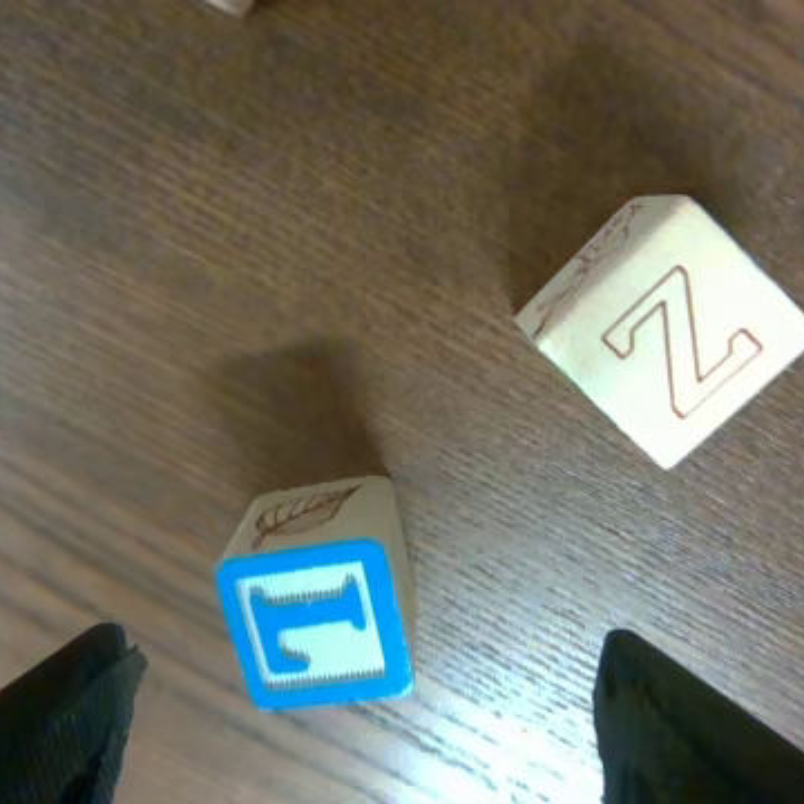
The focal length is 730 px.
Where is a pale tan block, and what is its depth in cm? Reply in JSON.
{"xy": [666, 324], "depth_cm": 10.9}
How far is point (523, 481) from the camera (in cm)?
14.9
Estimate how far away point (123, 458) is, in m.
0.155
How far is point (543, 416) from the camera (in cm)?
14.5
